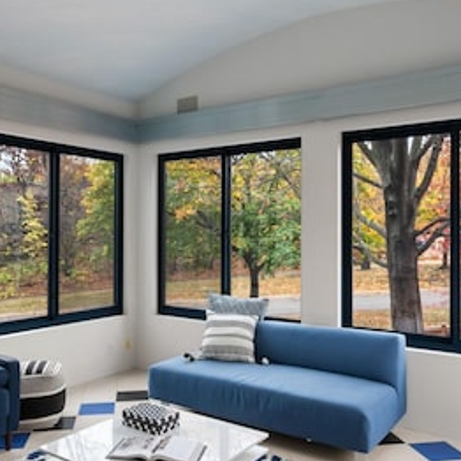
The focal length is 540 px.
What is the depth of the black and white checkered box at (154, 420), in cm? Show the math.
Edges: (120, 413), (180, 421)
Real size ≈ 33.0 cm
Apparent size = √((180 - 120)² + (421 - 413)²) = 61 px
Depth = focal length · real size / apparent size = 540 · 33.0 / 61 = 292.1 cm
